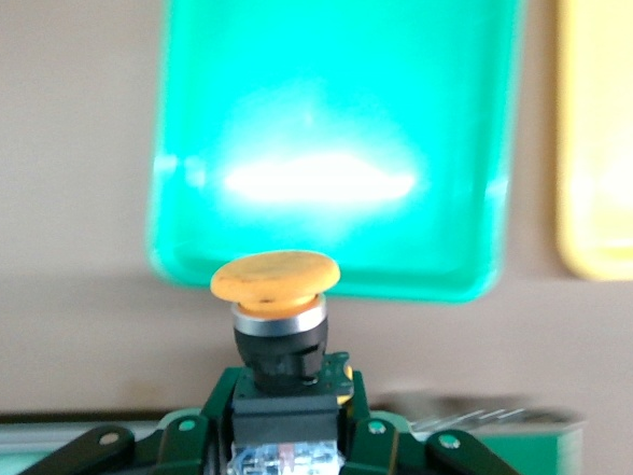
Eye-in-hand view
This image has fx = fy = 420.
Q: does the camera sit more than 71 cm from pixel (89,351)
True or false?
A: False
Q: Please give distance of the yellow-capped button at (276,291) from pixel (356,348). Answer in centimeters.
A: About 21.6 cm
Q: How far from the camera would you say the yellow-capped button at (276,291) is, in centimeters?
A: About 12.6 cm
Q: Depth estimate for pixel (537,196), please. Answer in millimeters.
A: About 333 mm
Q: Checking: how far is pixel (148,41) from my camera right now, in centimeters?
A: About 30.9 cm
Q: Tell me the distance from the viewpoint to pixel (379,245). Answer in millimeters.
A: About 324 mm
